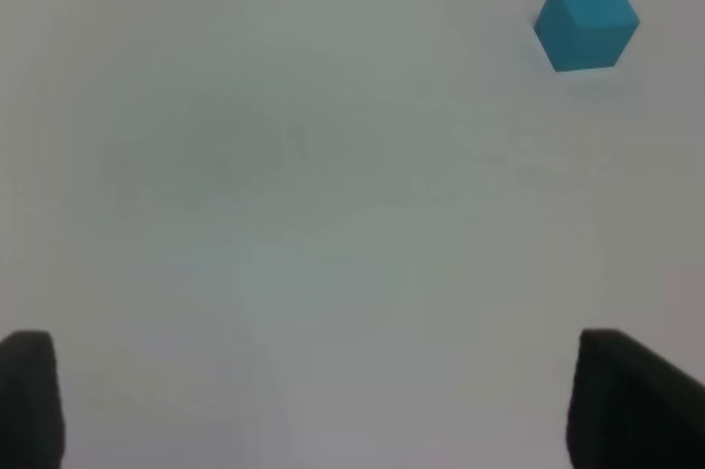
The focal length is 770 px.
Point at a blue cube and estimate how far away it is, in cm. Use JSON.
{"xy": [586, 22], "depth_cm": 44.4}
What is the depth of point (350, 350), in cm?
35.4
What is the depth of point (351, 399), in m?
0.341
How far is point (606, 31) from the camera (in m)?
0.447
